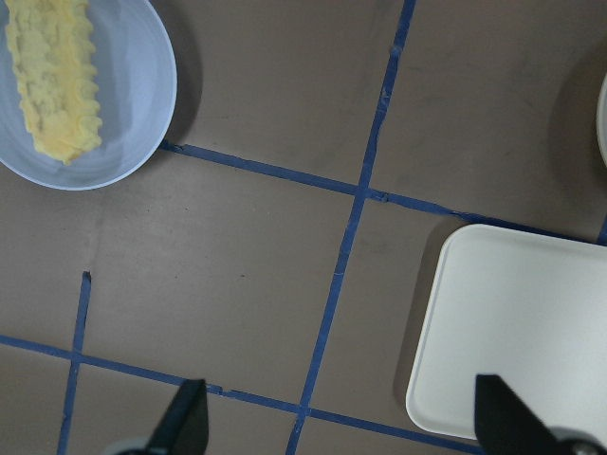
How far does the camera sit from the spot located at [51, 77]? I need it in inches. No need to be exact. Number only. 14
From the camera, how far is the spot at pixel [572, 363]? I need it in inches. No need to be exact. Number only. 18
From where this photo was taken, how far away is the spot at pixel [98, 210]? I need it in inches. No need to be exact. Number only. 17
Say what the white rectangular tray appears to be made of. The white rectangular tray appears to be made of plastic.
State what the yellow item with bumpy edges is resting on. The yellow item is resting on a round, pale plate.
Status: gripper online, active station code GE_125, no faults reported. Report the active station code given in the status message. The active station code is GE_125.
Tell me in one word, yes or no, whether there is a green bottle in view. No
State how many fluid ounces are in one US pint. There are 16 US fluid ounces in one US pint.
